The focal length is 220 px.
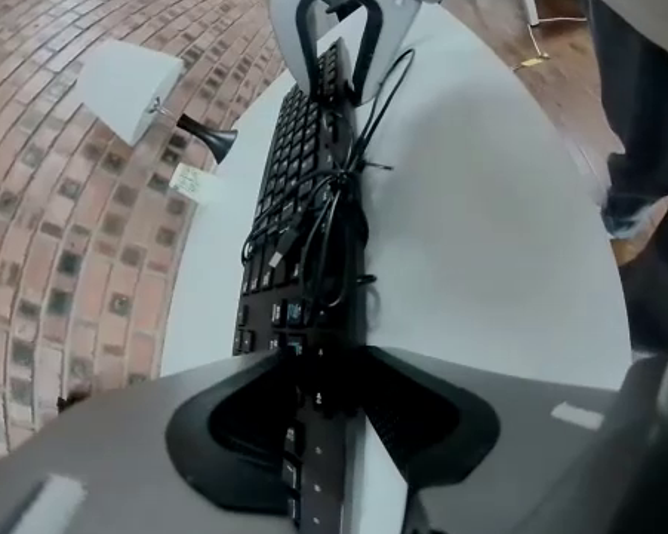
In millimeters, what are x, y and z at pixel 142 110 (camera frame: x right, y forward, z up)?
(-351, 269, 276)

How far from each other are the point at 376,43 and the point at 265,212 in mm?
157

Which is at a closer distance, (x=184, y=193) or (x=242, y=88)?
(x=184, y=193)

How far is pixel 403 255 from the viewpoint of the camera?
0.12 meters

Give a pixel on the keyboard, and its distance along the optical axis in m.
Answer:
(295, 206), 0.143 m

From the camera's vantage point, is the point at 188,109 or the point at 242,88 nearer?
the point at 188,109

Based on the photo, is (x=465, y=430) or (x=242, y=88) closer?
(x=465, y=430)

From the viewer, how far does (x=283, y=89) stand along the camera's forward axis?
1.093ft

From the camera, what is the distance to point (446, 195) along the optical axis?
0.355 feet

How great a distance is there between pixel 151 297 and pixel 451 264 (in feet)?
1.77

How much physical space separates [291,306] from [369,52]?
0.630ft

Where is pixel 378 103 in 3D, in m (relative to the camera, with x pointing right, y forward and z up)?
(0.039, 0.157, 0.137)

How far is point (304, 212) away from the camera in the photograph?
130 mm

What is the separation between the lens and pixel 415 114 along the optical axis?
0.432 ft

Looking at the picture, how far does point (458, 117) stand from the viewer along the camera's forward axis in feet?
0.36

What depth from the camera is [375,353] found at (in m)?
0.09

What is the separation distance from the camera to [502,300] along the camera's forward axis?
82mm

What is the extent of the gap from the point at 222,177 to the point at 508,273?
1.576 feet
